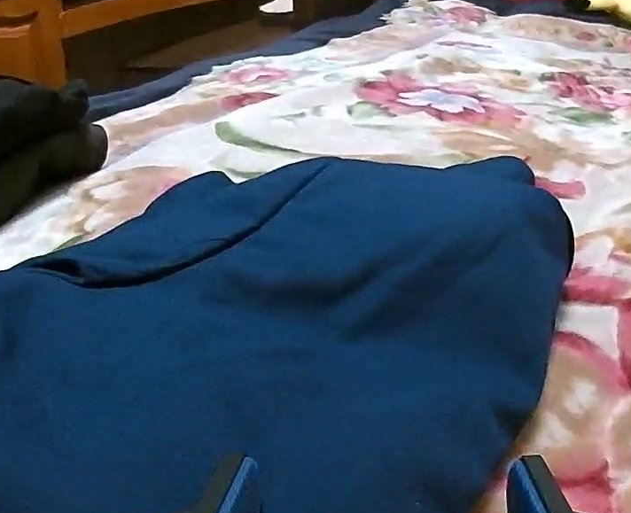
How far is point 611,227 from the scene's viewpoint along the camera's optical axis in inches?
15.84

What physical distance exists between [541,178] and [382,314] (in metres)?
0.319

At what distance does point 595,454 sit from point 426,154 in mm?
364

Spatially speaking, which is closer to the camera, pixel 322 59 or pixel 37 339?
pixel 37 339

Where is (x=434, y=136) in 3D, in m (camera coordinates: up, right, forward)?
(0.128, 0.122, 0.572)

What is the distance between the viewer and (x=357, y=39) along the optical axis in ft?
3.749

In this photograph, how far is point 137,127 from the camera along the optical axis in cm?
62.7

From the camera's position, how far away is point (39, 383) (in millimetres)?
182

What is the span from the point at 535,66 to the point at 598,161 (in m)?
0.544

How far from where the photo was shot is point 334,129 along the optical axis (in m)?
0.582

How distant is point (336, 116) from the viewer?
0.623m

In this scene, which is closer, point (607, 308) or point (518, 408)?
point (518, 408)

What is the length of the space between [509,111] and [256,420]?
23.88 inches

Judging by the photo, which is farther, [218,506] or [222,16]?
[222,16]

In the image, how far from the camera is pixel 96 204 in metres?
0.451

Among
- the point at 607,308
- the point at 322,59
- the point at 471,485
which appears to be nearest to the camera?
the point at 471,485

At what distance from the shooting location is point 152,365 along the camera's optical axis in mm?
200

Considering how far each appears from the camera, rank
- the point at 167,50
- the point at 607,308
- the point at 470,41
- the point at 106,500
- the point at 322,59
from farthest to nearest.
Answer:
the point at 167,50, the point at 470,41, the point at 322,59, the point at 607,308, the point at 106,500

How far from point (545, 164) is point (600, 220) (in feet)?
0.379

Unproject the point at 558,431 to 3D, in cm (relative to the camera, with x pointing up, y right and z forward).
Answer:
(-7.9, 11.1, 23.2)

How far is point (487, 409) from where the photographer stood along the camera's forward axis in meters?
0.211

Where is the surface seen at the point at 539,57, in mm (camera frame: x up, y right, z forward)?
(431, 450, 1058)

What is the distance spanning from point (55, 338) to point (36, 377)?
0.022 metres
